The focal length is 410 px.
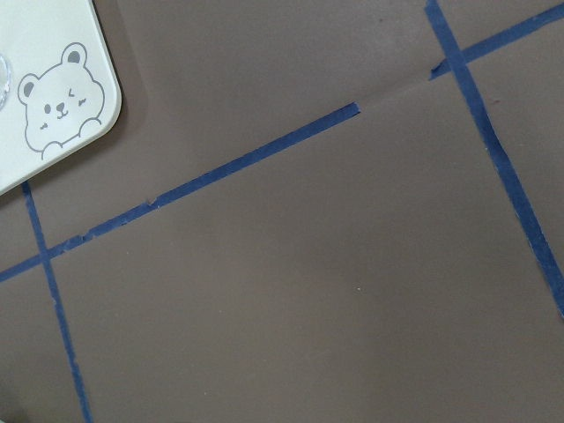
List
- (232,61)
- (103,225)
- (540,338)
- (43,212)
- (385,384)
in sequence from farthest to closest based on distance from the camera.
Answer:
(43,212)
(103,225)
(232,61)
(385,384)
(540,338)

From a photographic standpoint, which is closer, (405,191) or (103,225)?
(405,191)

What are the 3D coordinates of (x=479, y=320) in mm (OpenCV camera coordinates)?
(131, 73, 270)

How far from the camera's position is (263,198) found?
32.3 cm

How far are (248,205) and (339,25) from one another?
0.504 feet

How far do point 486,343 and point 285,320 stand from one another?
141 millimetres

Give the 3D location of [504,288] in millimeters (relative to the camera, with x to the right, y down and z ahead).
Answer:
(145, 51, 266)

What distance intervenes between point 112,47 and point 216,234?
20.3 centimetres

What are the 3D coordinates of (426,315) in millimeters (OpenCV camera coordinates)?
(99, 73, 281)

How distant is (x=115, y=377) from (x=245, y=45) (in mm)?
310

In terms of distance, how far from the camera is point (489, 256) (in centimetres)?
26.9

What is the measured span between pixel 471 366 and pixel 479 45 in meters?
0.22

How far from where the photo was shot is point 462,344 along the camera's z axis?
0.897 feet

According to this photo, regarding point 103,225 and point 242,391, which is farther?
point 103,225

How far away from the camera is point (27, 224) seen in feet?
1.32

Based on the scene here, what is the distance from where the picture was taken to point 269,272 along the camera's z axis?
1.048 ft

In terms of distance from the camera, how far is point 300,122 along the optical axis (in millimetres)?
314

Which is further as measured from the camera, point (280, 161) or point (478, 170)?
point (280, 161)

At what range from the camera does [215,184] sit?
337 mm

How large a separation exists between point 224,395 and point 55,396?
0.590 ft

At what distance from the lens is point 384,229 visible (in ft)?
0.96

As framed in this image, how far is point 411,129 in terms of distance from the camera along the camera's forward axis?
0.943 feet

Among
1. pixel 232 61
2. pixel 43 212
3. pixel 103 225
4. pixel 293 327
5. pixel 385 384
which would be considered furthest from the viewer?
pixel 43 212
